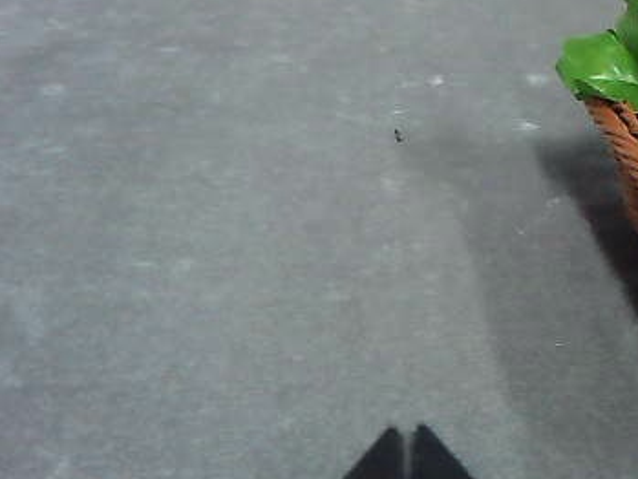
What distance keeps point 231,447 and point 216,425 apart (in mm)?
12

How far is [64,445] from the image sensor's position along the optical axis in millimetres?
293

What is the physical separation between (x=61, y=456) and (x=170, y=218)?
0.498ft

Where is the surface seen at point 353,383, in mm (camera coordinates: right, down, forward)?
(13, 54, 311)

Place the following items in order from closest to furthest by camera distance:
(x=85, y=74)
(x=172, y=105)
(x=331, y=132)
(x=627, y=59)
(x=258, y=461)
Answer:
(x=258, y=461)
(x=627, y=59)
(x=331, y=132)
(x=172, y=105)
(x=85, y=74)

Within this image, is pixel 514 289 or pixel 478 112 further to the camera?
pixel 478 112

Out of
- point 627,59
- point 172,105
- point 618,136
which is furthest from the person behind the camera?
point 172,105

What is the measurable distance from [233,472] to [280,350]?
0.062 metres

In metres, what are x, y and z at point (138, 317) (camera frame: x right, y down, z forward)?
(-0.074, 0.032, 0.351)

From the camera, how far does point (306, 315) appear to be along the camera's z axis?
34.6 centimetres

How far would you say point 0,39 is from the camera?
2.094ft

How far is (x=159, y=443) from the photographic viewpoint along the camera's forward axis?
29.1 cm

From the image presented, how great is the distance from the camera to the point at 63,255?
1.288 feet

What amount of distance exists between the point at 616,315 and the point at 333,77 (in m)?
0.288

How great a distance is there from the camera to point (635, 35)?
36.0cm

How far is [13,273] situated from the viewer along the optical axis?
15.01 inches

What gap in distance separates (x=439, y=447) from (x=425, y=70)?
1.586 feet

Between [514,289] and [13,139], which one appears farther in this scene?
[13,139]

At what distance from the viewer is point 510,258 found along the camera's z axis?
0.373 meters

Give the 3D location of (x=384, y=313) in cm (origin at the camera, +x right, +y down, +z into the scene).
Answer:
(2.7, 3.1, 34.4)

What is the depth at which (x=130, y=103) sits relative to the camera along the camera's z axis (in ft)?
1.750

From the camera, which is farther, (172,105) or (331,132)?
(172,105)

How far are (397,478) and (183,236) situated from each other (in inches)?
12.17
